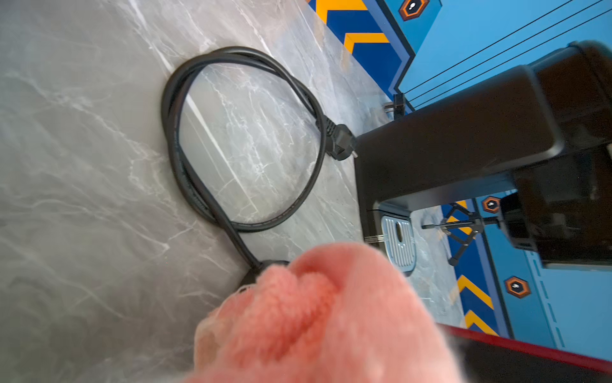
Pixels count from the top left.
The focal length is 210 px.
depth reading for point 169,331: 122 millimeters.
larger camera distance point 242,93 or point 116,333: Point 242,93.
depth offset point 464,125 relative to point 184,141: 80 millimeters.
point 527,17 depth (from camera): 380 millimeters.
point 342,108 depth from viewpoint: 335 millimeters.
